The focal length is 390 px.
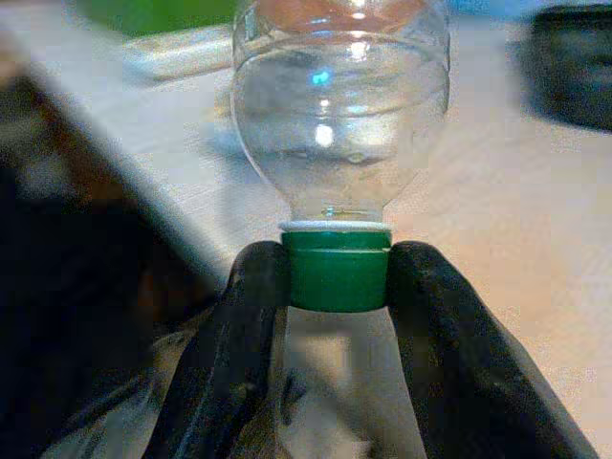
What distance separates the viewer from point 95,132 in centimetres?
22.8

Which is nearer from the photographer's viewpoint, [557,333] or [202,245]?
[557,333]

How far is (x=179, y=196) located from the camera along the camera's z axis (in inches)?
6.93

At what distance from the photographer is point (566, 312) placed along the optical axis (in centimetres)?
12.3

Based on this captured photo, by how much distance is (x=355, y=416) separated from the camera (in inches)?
4.23

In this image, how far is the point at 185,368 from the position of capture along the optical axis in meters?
0.06

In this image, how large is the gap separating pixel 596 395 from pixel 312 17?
12.8 centimetres

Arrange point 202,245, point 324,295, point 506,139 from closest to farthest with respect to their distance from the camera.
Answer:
point 324,295, point 202,245, point 506,139

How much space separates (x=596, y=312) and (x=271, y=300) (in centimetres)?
11.2

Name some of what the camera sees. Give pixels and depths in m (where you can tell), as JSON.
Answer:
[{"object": "green cap", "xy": [336, 277], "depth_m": 0.090}, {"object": "clear plastic bottle", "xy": [339, 105]}]

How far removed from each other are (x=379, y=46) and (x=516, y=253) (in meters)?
0.09

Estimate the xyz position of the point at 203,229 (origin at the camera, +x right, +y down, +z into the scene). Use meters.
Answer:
(-0.042, 0.002, 0.159)

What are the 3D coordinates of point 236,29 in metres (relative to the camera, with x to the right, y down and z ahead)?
(-0.021, -0.060, 0.117)

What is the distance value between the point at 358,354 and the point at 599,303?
8.1 cm

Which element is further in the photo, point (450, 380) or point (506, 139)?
point (506, 139)

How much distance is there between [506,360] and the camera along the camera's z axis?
0.06m

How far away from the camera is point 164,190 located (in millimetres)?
180

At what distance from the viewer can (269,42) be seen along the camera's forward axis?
0.11 m
